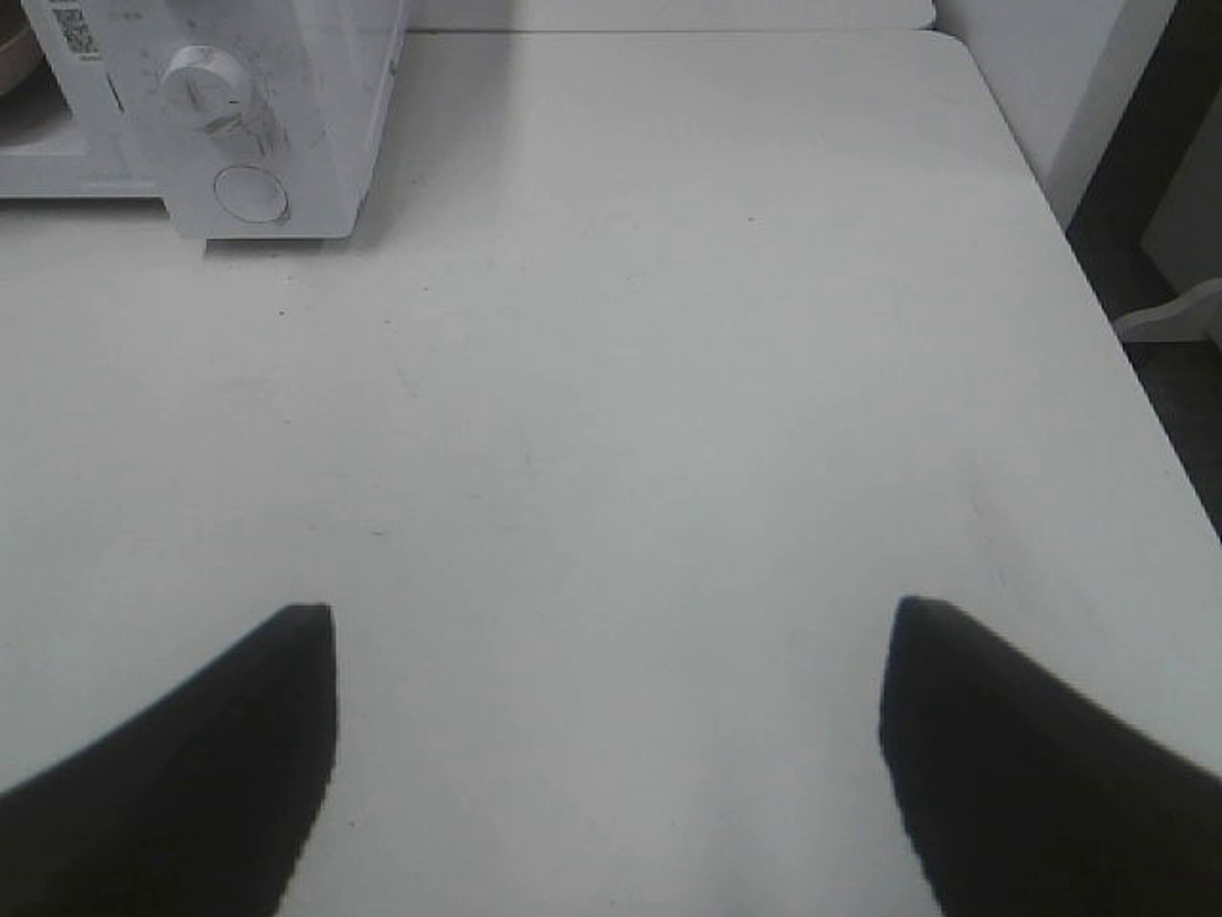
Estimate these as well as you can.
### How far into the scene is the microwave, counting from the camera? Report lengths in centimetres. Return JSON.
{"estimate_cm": 43.3}

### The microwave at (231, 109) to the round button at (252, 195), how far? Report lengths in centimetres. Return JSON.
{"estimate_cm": 5.9}

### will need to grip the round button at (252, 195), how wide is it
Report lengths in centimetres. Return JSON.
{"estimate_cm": 3.4}

